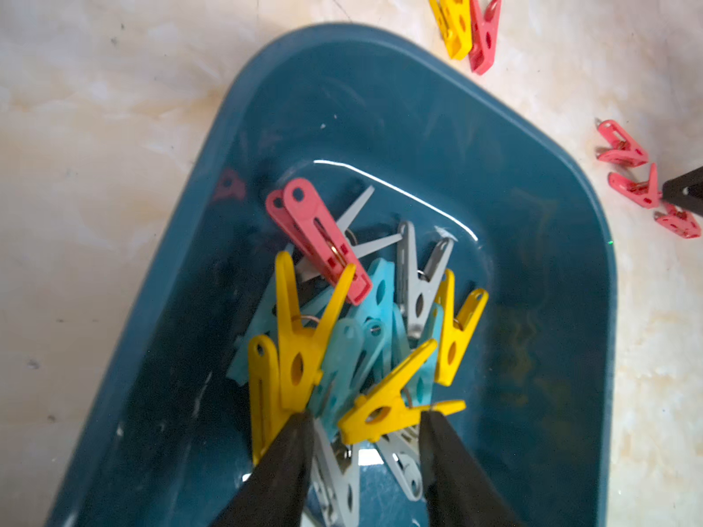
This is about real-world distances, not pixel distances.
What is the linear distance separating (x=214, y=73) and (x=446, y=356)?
0.168m

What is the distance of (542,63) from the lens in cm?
22.2

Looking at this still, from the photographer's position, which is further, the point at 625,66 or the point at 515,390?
the point at 625,66

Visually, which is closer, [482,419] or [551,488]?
[551,488]

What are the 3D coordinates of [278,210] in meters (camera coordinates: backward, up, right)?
(-0.112, 0.019, -0.027)

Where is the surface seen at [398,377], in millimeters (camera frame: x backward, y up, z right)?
(-123, -45, 20)

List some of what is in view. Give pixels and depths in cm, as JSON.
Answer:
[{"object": "yellow clothespin", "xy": [377, 410], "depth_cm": 12.2}]

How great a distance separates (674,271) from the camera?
262 mm

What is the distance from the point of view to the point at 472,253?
0.567 ft

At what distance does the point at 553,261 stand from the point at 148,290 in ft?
0.542

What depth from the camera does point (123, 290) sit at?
118mm

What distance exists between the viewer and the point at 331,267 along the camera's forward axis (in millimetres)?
117

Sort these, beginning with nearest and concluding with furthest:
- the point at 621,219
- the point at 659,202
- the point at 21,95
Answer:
1. the point at 21,95
2. the point at 621,219
3. the point at 659,202

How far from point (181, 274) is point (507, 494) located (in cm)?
16.3

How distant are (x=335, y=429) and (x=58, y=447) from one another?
0.315 ft

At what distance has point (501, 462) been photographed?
14.2 centimetres

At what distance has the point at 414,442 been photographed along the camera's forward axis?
13.0 centimetres

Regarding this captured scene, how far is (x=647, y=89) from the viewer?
27.7 cm
